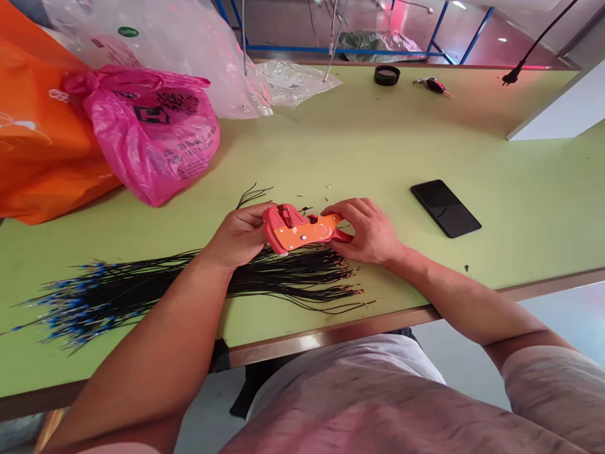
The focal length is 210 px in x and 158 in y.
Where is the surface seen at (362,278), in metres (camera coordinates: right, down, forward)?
(0.096, 0.112, 0.330)

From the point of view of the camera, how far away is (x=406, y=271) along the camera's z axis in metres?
0.27

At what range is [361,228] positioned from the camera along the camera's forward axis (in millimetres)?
267

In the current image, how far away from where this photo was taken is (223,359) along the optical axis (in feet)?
1.04

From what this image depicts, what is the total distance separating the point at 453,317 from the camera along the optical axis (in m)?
0.25

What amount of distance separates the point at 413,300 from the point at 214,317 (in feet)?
0.92

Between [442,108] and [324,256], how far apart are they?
664 millimetres

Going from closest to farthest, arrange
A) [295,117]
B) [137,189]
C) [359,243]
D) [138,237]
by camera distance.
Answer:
1. [359,243]
2. [137,189]
3. [295,117]
4. [138,237]

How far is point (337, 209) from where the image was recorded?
281 millimetres

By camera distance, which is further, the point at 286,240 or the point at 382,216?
the point at 382,216

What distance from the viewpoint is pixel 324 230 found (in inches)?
10.57

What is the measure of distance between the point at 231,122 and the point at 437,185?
1.684 ft

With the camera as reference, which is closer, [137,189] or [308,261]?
[308,261]

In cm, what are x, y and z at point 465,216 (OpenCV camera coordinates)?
(32.2, -2.9, 34.9)

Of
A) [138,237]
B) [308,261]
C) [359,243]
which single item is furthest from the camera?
[138,237]

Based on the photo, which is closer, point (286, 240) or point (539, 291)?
point (286, 240)

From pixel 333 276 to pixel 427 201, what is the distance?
269 mm

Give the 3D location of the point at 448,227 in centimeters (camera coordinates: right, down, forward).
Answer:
(27.7, 0.2, 34.7)

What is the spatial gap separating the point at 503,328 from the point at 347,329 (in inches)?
8.29

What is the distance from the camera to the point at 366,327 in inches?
11.95

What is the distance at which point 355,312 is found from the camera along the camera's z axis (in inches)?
12.34

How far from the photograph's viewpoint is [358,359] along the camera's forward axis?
0.34 metres

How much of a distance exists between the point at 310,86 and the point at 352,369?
0.83 metres
